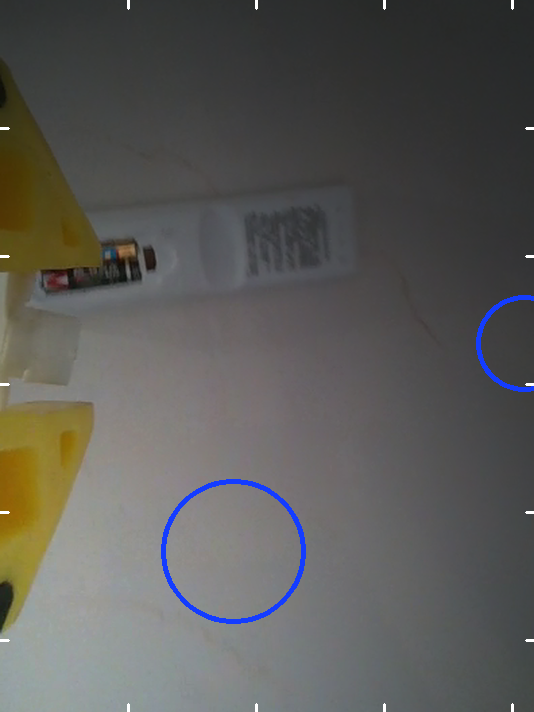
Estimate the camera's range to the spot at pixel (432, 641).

roughly 40.6 cm

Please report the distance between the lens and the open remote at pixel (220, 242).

roughly 26.1 cm

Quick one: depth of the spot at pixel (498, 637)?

roughly 42.0 cm

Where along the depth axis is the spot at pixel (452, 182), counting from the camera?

roughly 29.5 cm

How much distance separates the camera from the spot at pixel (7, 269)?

roughly 6.4 cm

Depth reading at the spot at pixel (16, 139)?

roughly 6.5 cm

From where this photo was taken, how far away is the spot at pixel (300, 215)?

roughly 26.7 cm

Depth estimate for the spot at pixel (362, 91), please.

roughly 26.9 cm

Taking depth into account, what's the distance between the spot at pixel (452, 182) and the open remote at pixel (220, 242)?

roughly 13.8 cm

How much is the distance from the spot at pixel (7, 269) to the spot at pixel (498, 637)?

roughly 47.4 cm

